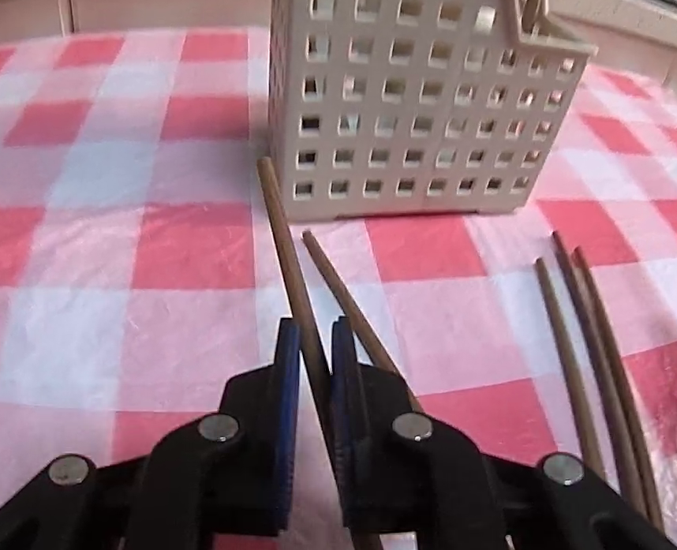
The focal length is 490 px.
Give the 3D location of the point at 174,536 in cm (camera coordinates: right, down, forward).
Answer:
(-2.0, 3.4, 5.4)

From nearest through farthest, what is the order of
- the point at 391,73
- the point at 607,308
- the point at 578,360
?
the point at 391,73
the point at 578,360
the point at 607,308

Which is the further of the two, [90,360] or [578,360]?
[578,360]

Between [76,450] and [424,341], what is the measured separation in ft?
0.476

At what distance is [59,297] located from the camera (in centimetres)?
19.1

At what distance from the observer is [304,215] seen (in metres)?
0.237

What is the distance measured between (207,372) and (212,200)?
0.101 m

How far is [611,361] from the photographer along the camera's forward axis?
0.668ft

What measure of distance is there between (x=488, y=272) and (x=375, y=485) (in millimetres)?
182

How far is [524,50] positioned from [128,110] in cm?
24.8

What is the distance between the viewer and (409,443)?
75 millimetres

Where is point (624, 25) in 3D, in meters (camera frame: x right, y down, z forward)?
(0.333, -0.271, 0.433)

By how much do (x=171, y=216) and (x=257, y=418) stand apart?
174mm

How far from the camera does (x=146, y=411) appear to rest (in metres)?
0.166

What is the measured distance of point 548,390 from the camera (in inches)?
7.64

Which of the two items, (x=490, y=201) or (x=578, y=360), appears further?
(x=490, y=201)

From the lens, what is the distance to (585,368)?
203mm

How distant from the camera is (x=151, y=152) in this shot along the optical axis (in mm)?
266

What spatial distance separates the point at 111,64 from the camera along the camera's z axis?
33.6cm

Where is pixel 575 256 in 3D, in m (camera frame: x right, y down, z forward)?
(0.132, -0.008, 0.250)

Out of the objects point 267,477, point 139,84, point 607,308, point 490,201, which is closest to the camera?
point 267,477

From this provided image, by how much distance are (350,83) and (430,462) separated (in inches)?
6.28

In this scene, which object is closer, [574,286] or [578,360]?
[578,360]
